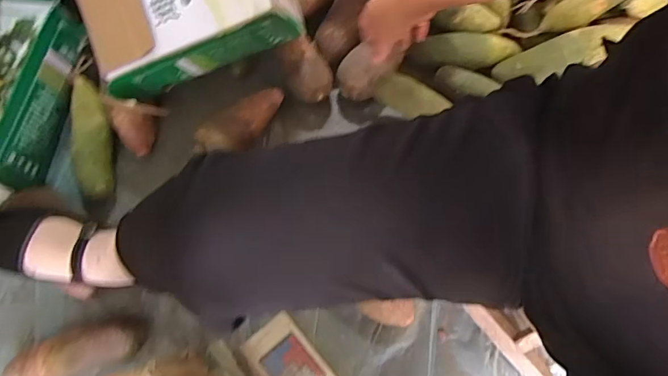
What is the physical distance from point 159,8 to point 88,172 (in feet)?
0.866

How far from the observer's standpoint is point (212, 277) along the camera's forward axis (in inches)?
10.43

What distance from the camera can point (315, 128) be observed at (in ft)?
2.473

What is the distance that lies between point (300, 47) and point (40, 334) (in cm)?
57.2

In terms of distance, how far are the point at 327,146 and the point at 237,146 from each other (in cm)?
37.5

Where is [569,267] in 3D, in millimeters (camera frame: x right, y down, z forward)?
(177, 60, 327)

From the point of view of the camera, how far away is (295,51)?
696 mm

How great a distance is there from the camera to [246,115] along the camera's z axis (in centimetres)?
65.9

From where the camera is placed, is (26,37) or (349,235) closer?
(349,235)

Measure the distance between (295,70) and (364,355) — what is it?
0.449m

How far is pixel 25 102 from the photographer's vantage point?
610 millimetres

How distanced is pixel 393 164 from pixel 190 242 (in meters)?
0.152

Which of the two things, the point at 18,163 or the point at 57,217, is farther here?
the point at 18,163

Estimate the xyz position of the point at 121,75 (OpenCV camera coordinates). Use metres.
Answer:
(-0.288, -0.152, 0.590)

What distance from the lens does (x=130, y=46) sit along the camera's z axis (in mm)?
641

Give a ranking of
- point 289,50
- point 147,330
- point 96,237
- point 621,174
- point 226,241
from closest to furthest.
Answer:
point 226,241, point 621,174, point 96,237, point 147,330, point 289,50

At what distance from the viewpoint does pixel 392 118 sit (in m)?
0.731

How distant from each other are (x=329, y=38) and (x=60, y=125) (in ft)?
1.447

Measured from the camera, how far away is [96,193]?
2.138ft

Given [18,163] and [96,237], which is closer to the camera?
[96,237]

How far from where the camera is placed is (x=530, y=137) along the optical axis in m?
0.353

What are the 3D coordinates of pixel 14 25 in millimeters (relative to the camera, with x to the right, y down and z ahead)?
(-459, -233, 624)

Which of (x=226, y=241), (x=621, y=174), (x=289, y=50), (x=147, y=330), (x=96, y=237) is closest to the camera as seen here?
(x=226, y=241)
